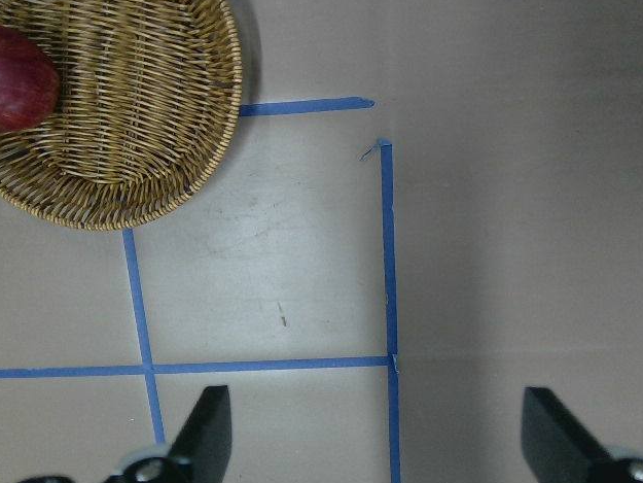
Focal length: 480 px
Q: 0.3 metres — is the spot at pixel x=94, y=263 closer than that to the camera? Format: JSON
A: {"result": false}
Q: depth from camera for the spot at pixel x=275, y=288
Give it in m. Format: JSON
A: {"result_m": 0.436}
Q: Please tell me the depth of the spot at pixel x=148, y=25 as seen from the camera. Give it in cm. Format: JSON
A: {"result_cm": 38.5}
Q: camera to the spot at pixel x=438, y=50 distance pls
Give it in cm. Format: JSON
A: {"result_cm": 38.5}
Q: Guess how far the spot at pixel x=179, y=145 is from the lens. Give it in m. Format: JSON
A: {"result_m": 0.404}
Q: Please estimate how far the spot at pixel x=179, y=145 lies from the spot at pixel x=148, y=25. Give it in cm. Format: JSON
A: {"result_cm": 9.6}
